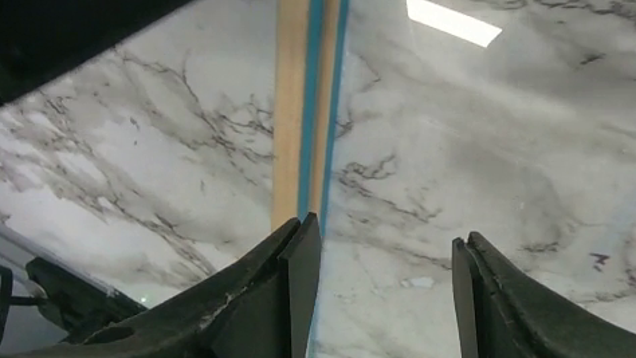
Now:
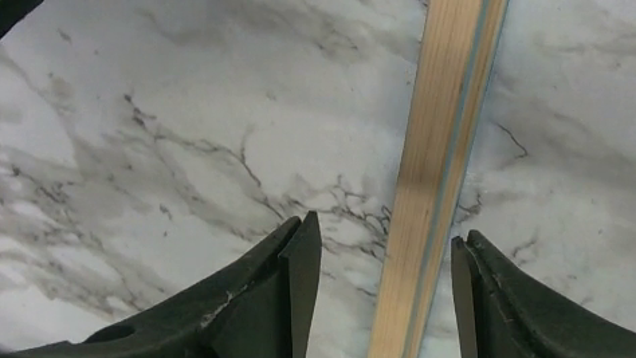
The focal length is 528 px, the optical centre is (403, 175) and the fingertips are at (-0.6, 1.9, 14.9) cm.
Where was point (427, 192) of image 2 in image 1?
[307, 107]
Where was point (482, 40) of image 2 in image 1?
out of view
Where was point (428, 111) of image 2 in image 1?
[304, 41]
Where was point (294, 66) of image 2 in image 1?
[214, 3]
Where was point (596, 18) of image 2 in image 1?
out of view
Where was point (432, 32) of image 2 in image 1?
out of view
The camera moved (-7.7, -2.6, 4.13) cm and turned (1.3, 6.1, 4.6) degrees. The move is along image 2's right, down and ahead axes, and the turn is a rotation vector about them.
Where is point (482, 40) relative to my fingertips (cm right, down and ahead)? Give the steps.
Same point in image 1: out of view, so can't triangulate
Estimated depth ~ 15.0 cm
Right of the camera = (x - centre x) * depth / focal length = (482 - 403) * 15.0 / 528 = 2.2 cm
Down from the camera = (y - centre y) * depth / focal length = (40 - 175) * 15.0 / 528 = -3.8 cm
Offset = (right, down, depth) - fingertips = (2.2, -3.8, 15.0) - (-0.6, 1.9, 14.9) = (2.8, -5.7, 0.1) cm
Is that point where the fingertips would close? no
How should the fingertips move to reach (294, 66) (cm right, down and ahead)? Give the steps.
Same point in image 1: (214, 3)
Lens distortion: small
Corrected for the turn = (214, 3) rotated by (-1.3, -6.1, -4.6) degrees = (136, 27)
Disparity in x = 136 - 294 = -158 px
Pixels from centre = 136 - 403 = -267 px
Depth = (focal length * move right - pixels from centre * move ahead) / disparity = (528 * (-7.7) - (-267) * 4.13) / (-158) = (-4065.6 - (-1102.71)) / (-158) = -2962.89 / (-158) = 18.8 cm
Right of the camera = (x - centre x) * depth / focal length = (294 - 403) * 18.8 / 528 = -3.9 cm
Down from the camera = (y - centre y) * depth / focal length = (66 - 175) * 18.8 / 528 = -3.9 cm
Offset = (right, down, depth) - fingertips = (-3.9, -3.9, 18.8) - (-0.6, 1.9, 14.9) = (-3.3, -5.8, 3.9) cm
Is that point where the fingertips would close? no
